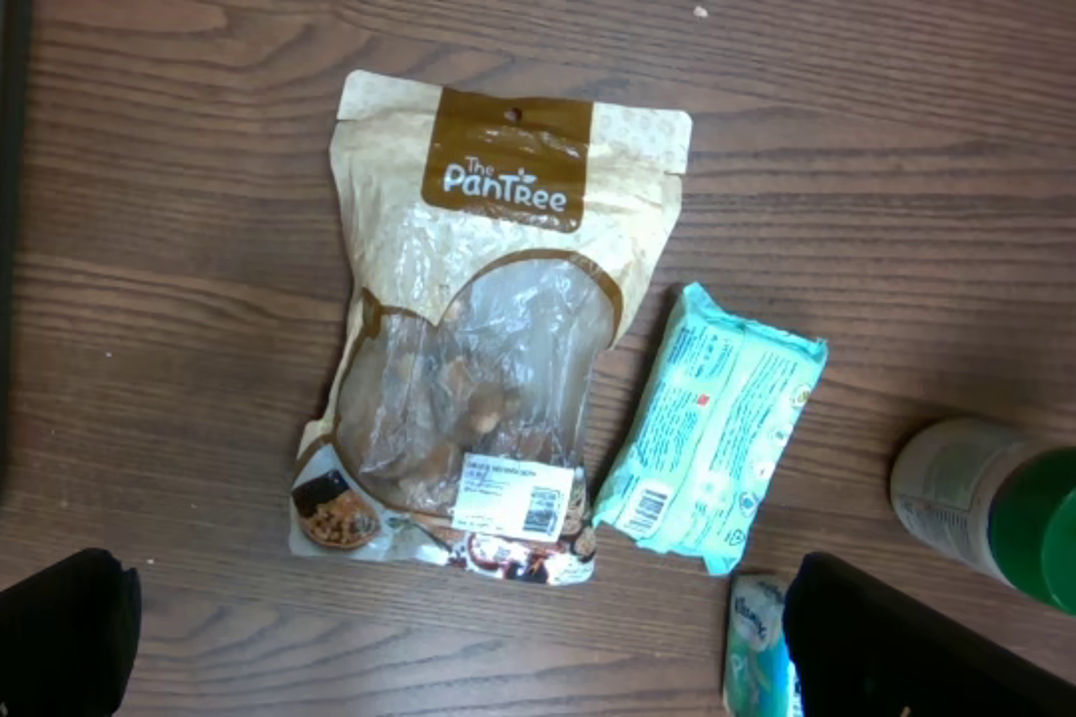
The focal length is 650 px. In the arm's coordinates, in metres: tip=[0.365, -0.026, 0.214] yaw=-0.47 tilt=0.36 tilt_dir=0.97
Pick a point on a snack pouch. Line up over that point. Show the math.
Snack pouch: pixel (511, 196)
Spot straight below the gripper: (418, 392)
Offset right in the image ≈ 0.039 m
Offset up in the image ≈ 0.086 m
Image right, in the arm's axes = (cos(yaw), sin(yaw)) = (cos(-0.47), sin(-0.47)) = (0.892, -0.453)
Image up, in the arm's axes = (-sin(yaw), cos(yaw)) = (0.453, 0.892)
Move = offset right × image right + offset up × image up = 0.039 × (0.892, -0.453) + 0.086 × (0.453, 0.892) = (0.074, 0.059) m
Goal = tip + move = (0.365, -0.026) + (0.074, 0.059) = (0.439, 0.033) m
Distance to move = √(0.074² + 0.059²) = 0.095 m
Lined up before moving (within 0.02 m)? 0.095 ≥ 0.02, so no
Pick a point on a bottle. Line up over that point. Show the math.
Bottle: pixel (981, 477)
Spot straight below the gripper: (418, 392)
Offset right in the image ≈ 0.244 m
Offset up in the image ≈ -0.033 m
Image right, in the arm's axes = (cos(yaw), sin(yaw)) = (cos(-0.47), sin(-0.47)) = (0.892, -0.453)
Image up, in the arm's axes = (-sin(yaw), cos(yaw)) = (0.453, 0.892)
Move = offset right × image right + offset up × image up = 0.244 × (0.892, -0.453) + (-0.033) × (0.453, 0.892) = (0.203, -0.140) m
Goal = tip + move = (0.365, -0.026) + (0.203, -0.140) = (0.568, -0.166) m
Distance to move = √(0.203² + (-0.140)²) = 0.247 m
Lined up before moving (within 0.02 m)? 0.247 ≥ 0.02, so no
